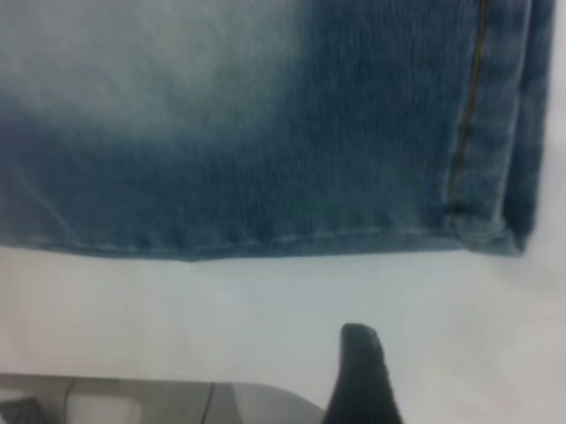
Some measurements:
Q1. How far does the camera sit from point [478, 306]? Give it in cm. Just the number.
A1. 21.4

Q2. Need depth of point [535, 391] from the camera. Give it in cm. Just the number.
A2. 21.5

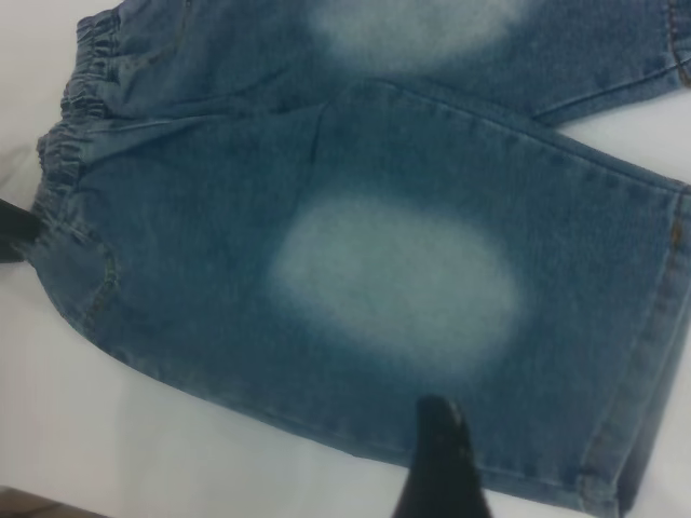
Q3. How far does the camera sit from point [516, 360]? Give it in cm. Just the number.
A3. 37.8

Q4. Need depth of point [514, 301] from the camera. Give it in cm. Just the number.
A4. 38.8

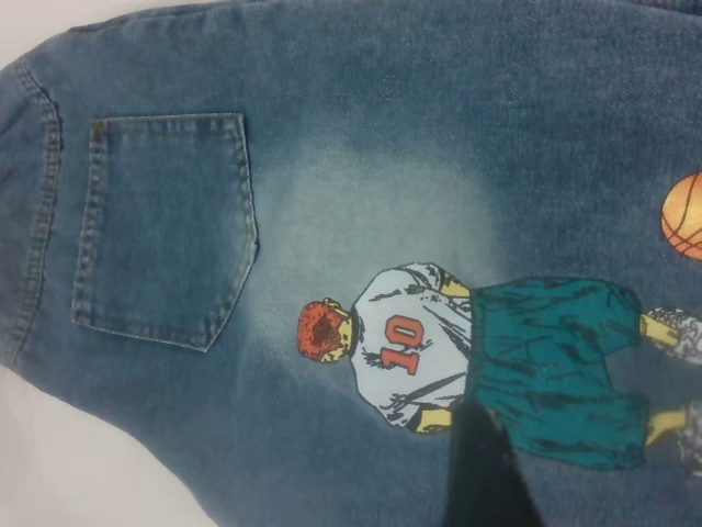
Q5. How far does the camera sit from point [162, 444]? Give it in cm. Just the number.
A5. 35.5

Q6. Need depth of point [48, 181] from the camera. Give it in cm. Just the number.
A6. 41.5

